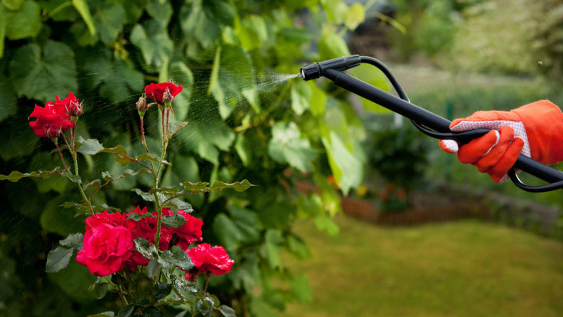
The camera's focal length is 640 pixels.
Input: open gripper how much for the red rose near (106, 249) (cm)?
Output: roughly 6.7 cm
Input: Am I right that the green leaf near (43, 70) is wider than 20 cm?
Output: no
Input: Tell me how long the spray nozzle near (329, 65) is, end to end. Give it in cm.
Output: roughly 8.4 cm
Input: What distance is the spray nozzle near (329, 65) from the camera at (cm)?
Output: roughly 87.4 cm
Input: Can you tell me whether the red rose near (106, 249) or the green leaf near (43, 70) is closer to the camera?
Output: the red rose
